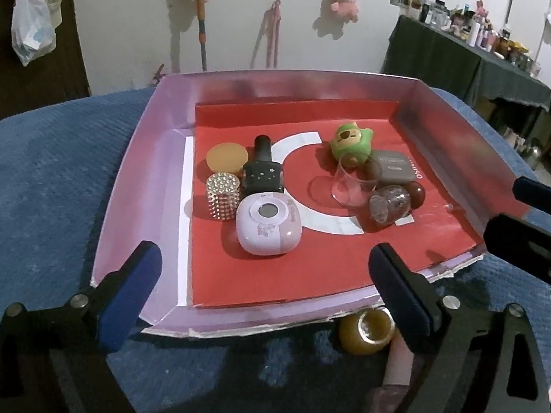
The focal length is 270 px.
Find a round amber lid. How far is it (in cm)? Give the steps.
Position in the image: (227, 157)
Edge pixels: (205, 156), (247, 160)
Apparent span = sqrt((247 - 205)^2 + (160 - 156)^2) = 42 px
Real span ≈ 3.8 cm
Depth = focal length * real span / apparent span = 270 * 3.8 / 42 = 24.4 cm
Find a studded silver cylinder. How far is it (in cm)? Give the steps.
Position in the image: (223, 196)
Edge pixels: (222, 172), (222, 220)
Apparent span = 220 - 172 = 48 px
Real span ≈ 3.7 cm
Depth = focal length * real span / apparent span = 270 * 3.7 / 48 = 20.8 cm
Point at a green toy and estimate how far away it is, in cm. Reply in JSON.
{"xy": [351, 143], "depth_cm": 24.0}
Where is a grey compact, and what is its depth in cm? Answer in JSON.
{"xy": [393, 165], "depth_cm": 23.7}
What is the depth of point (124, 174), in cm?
15.0
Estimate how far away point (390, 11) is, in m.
1.27
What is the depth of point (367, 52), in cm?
144.3
